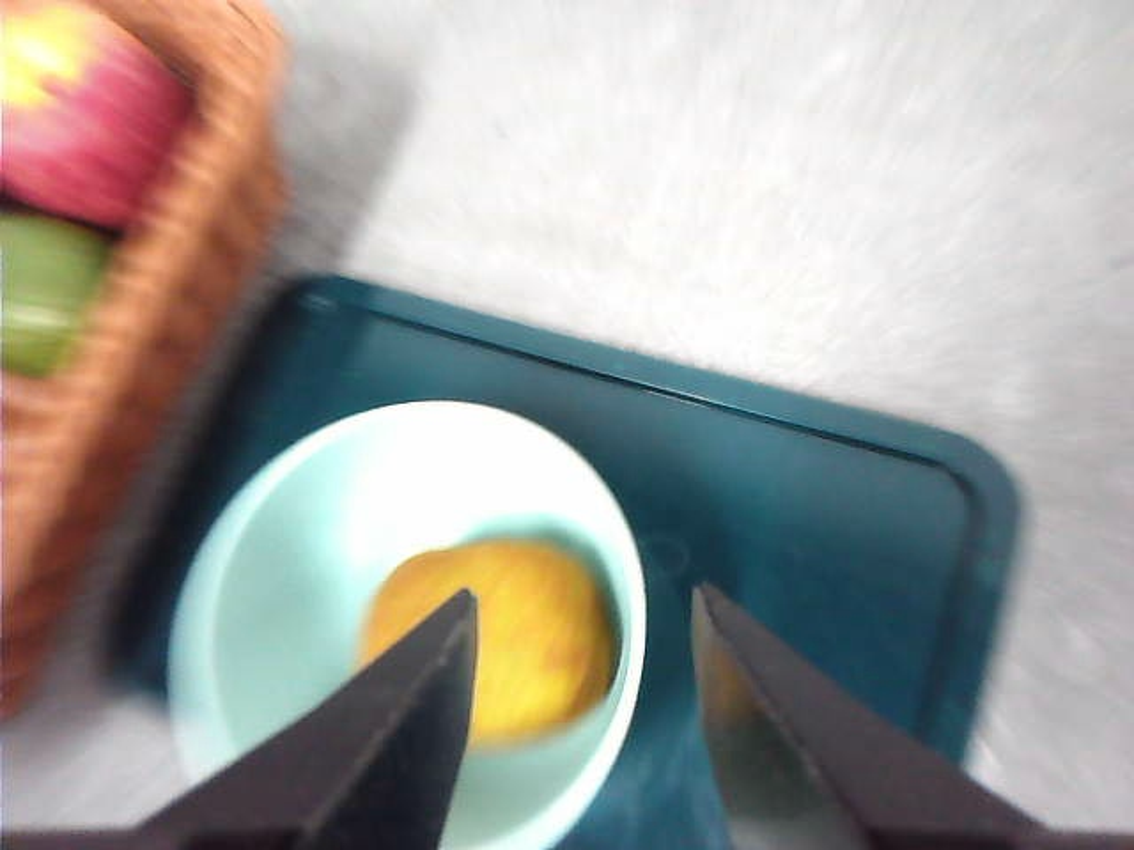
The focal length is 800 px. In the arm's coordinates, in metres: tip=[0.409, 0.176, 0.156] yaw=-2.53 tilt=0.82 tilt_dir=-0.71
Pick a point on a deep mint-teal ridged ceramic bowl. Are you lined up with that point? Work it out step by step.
Deep mint-teal ridged ceramic bowl: pixel (293, 602)
Going straight down, the gripper lands at: (686, 694)
Gap right in the image: about -0.108 m
Gap up in the image: about 0.022 m
Image right, in the arm's axes = (cos(yaw), sin(yaw)) = (cos(-2.53), sin(-2.53)) = (-0.819, -0.574)
Image up, in the arm's axes = (-sin(yaw), cos(yaw)) = (0.574, -0.819)
Move = gap right * image right + gap up * image up = -0.108 * (-0.819, -0.574) + 0.022 * (0.574, -0.819) = (0.101, 0.044) m
New position = tip + move = (0.409, 0.176) + (0.101, 0.044) = (0.510, 0.220) m
Distance to move = sqrt(0.101^2 + 0.044^2) = 0.110 m
Lined up (within 0.02 m)? 0.110 >= 0.02, so no
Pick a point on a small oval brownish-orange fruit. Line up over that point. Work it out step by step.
Small oval brownish-orange fruit: pixel (504, 641)
Going straight down, the gripper lands at: (686, 694)
Gap right in the image: about -0.040 m
Gap up in the image: about 0.009 m
Image right, in the arm's axes = (cos(yaw), sin(yaw)) = (cos(-2.53), sin(-2.53)) = (-0.819, -0.574)
Image up, in the arm's axes = (-sin(yaw), cos(yaw)) = (0.574, -0.819)
Move = gap right * image right + gap up * image up = -0.040 * (-0.819, -0.574) + 0.009 * (0.574, -0.819) = (0.038, 0.016) m
New position = tip + move = (0.409, 0.176) + (0.038, 0.016) = (0.447, 0.192) m
Distance to move = sqrt(0.038^2 + 0.016^2) = 0.041 m
Lined up to begin with (within 0.02 m)? 0.041 >= 0.02, so no
